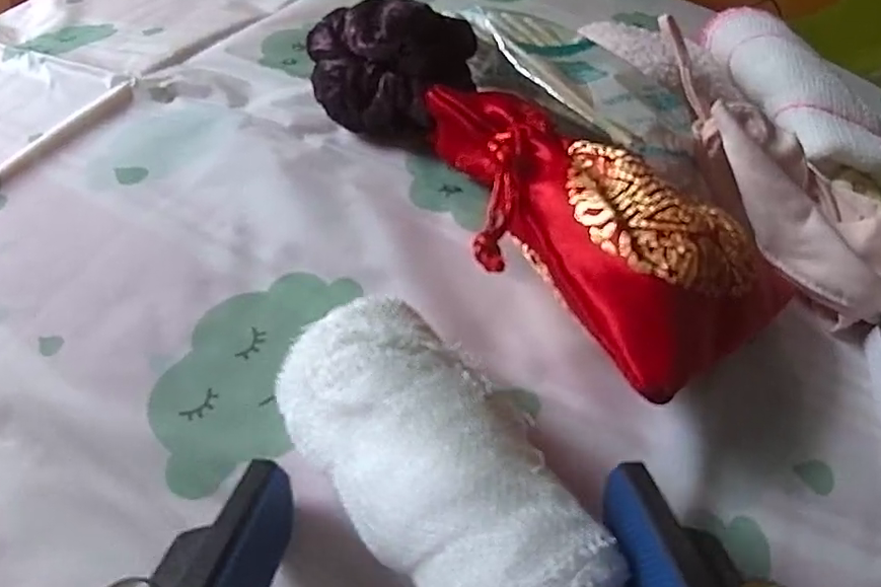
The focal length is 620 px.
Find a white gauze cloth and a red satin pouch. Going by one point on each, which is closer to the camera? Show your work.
White gauze cloth: at (449, 495), depth ~ 10.2 cm
Red satin pouch: at (657, 271), depth ~ 13.7 cm
Depths: 10.2 < 13.7
Closer: white gauze cloth
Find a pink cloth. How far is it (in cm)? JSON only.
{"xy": [849, 248], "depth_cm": 16.6}
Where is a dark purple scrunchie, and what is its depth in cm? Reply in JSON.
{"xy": [375, 52], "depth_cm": 19.7}
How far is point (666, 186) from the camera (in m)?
0.162
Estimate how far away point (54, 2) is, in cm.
31.4
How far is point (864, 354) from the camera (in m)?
0.175
